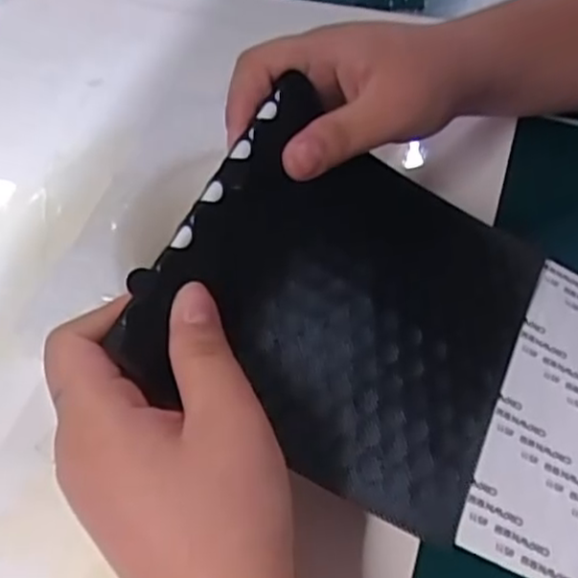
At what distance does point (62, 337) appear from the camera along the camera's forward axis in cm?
23.0

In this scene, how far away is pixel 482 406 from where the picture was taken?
0.28m

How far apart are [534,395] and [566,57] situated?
0.16m

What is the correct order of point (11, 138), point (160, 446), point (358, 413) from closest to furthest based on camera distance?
1. point (160, 446)
2. point (358, 413)
3. point (11, 138)

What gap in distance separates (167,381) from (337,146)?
11.4 cm

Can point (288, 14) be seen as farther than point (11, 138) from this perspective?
Yes

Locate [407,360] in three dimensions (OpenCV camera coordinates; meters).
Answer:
(0.047, 0.028, 0.279)

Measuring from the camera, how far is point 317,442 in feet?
0.85

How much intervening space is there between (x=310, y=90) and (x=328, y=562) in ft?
0.60

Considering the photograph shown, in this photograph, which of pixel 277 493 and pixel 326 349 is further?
pixel 326 349

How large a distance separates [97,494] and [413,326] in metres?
0.13

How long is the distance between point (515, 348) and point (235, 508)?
146mm

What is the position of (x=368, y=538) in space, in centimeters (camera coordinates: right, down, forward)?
(3.0, 9.2, 26.7)

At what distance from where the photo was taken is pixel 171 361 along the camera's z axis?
23.8cm

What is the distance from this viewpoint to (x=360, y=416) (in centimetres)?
26.8

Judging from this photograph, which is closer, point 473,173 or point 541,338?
point 541,338

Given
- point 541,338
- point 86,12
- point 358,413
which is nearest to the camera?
point 358,413

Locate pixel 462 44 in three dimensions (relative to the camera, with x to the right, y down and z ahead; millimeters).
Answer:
(78, -109, 306)

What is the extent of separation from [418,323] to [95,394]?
0.421ft

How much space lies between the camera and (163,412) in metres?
0.23

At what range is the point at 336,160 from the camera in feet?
0.93

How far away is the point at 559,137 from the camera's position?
0.37 metres

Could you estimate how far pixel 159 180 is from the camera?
1.098ft
